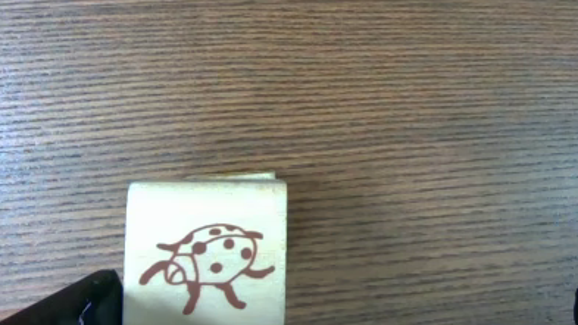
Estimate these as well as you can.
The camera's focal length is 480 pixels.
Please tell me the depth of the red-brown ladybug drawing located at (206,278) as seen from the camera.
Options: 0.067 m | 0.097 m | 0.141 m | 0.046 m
0.097 m
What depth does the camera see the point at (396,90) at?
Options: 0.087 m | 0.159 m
0.159 m
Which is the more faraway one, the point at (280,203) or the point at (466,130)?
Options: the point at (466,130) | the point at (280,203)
the point at (466,130)
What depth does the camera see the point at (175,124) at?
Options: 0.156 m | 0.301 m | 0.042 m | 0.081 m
0.156 m
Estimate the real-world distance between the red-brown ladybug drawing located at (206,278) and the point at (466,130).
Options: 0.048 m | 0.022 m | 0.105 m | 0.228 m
0.105 m
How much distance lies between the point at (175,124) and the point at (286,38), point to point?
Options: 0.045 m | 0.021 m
0.045 m
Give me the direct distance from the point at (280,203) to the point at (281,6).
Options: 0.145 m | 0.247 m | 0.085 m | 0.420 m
0.085 m
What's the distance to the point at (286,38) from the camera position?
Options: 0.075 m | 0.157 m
0.157 m
